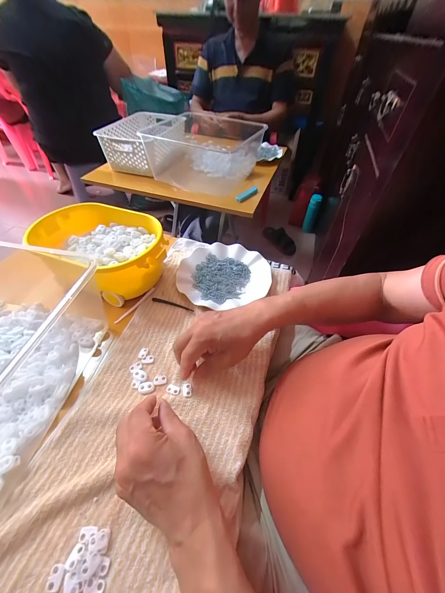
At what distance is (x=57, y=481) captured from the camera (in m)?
0.276

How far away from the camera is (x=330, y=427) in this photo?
0.777 feet

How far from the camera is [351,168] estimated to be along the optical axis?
0.666 metres

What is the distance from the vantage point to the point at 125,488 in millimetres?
212

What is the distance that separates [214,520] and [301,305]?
265 millimetres

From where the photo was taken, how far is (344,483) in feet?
0.672

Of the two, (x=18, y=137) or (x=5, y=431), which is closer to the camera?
(x=5, y=431)

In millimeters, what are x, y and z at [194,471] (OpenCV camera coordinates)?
(-26, 163, 221)

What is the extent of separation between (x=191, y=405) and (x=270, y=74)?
1.524 metres

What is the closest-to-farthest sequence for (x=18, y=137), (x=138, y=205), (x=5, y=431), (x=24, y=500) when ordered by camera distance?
(x=24, y=500)
(x=5, y=431)
(x=138, y=205)
(x=18, y=137)

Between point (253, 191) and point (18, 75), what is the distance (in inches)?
51.24

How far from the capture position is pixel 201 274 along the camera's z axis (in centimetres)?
48.7

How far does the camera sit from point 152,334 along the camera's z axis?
0.403m

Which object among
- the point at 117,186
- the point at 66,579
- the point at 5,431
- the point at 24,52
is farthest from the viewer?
the point at 24,52

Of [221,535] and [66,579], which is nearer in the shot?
[221,535]

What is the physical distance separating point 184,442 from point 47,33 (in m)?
1.522

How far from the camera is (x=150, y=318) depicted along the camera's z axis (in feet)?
1.395

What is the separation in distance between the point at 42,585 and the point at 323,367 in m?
0.364

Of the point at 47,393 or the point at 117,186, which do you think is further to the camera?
the point at 117,186

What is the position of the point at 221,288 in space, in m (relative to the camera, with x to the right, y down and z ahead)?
(-0.003, -0.015, 0.468)

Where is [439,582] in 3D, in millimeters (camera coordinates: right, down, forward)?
(130, 171, 142)

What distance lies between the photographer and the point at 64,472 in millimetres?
282

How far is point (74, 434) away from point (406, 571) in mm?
347
